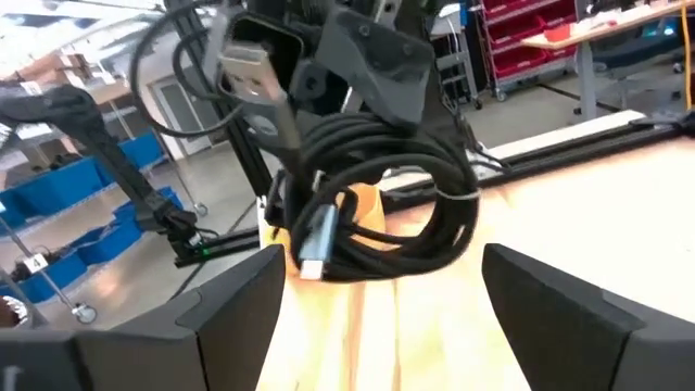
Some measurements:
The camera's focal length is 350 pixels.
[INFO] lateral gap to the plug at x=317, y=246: 2 centimetres to the left
